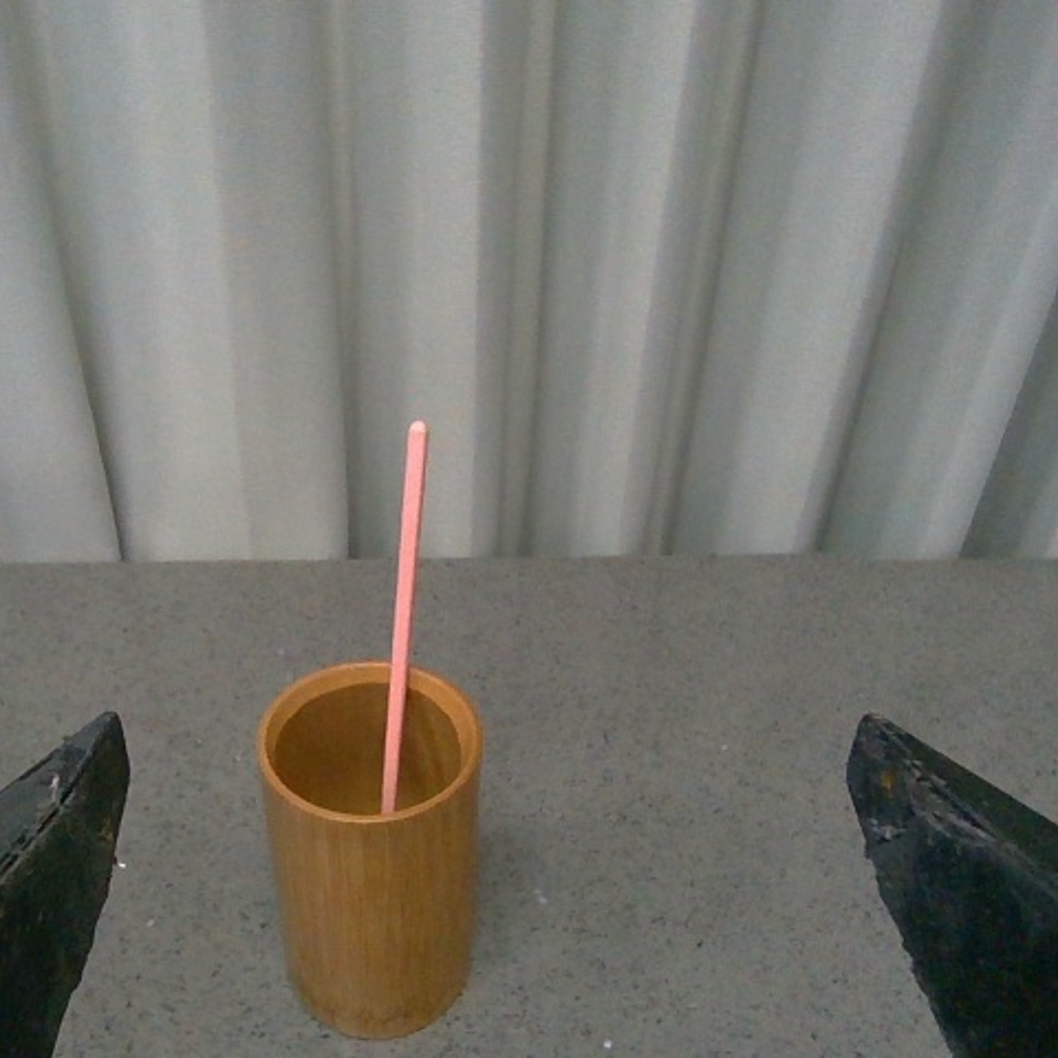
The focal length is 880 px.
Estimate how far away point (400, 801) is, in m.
0.362
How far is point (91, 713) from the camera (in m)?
0.514
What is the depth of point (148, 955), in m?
0.379
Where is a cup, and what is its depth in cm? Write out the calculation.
Position in the image: (378, 891)
Opposite edges: (272, 849), (474, 849)
Apparent size = 474 - 272 = 202 px
True size ≈ 7.2 cm
Depth = focal length * true size / apparent size = 880 * 7.2 / 202 = 31.4 cm
